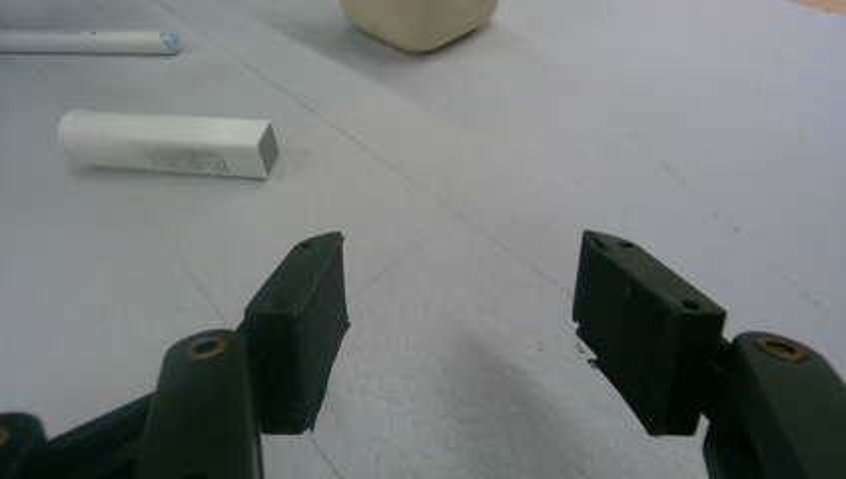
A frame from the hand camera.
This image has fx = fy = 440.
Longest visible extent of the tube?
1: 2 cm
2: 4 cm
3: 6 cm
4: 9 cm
4
